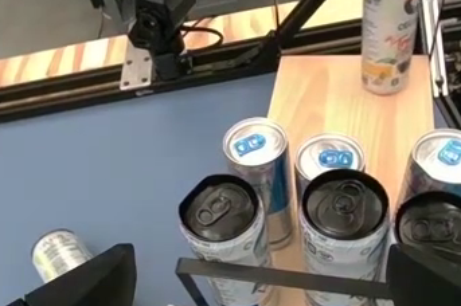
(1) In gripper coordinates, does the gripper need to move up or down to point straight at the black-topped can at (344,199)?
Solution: Go down.
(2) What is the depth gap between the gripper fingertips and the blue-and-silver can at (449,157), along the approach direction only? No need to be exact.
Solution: Looks like 20 centimeters.
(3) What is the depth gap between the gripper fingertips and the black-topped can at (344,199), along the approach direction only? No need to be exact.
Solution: Looks like 16 centimeters.
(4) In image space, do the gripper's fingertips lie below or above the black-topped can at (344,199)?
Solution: The gripper's fingertips appear below the black-topped can at (344,199) in the image.
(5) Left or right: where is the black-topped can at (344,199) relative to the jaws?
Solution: Right, that's it.
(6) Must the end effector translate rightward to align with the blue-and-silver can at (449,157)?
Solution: Yes.
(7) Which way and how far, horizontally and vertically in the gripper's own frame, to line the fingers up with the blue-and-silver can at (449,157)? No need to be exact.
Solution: Go 15 centimeters right and 3 centimeters down.
